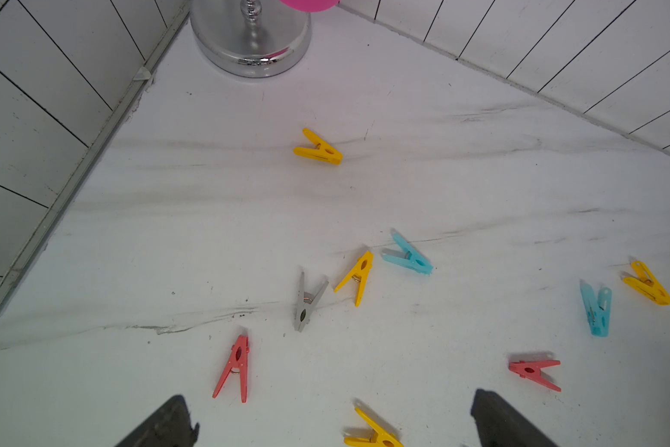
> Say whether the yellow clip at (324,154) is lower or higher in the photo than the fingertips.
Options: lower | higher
higher
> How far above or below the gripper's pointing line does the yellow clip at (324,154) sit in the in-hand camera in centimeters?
Up by 1.9cm
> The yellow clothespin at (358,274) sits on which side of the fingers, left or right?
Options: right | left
right
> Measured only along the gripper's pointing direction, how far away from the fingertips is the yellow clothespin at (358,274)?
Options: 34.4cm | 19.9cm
19.9cm
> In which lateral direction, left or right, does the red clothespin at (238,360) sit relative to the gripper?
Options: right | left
left
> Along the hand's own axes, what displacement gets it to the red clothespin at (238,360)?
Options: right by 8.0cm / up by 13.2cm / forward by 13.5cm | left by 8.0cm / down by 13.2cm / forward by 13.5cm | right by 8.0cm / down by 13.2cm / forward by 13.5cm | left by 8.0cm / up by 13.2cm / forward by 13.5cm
left by 8.0cm / down by 13.2cm / forward by 13.5cm
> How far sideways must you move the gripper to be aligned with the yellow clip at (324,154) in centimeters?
Right by 0.2cm
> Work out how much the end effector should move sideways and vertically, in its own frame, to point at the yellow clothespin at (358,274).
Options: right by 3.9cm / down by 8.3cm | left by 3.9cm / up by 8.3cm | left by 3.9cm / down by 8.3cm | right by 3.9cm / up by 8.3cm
right by 3.9cm / down by 8.3cm
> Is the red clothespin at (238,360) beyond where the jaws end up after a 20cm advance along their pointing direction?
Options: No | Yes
No
